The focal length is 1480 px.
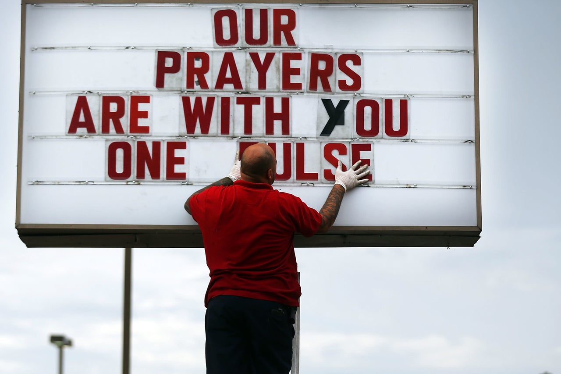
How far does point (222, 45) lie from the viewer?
12875 millimetres

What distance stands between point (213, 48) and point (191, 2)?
0.48 metres

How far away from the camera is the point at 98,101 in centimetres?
1283

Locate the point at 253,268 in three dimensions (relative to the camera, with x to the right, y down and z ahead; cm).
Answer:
(-19, 57, 1048)

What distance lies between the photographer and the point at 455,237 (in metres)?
12.9

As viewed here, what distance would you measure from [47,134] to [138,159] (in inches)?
33.4

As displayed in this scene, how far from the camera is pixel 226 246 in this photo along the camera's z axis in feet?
34.7

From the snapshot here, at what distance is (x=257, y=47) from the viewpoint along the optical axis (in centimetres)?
1287

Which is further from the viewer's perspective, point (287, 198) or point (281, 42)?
point (281, 42)

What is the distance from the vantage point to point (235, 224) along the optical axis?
34.6ft

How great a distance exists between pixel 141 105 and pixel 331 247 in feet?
6.90

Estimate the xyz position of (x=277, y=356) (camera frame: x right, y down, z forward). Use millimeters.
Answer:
(-23, 1197, 10492)

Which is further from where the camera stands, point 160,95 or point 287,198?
point 160,95

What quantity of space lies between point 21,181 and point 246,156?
2658 millimetres

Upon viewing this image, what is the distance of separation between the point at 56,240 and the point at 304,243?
2.16 meters

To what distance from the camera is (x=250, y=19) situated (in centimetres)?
1298

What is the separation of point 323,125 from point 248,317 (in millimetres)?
2804

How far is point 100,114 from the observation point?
1278 centimetres

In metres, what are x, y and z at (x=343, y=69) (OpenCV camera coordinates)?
(0.54, -1.01, 12.82)

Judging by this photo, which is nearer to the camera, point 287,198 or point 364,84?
point 287,198

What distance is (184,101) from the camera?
41.8 feet
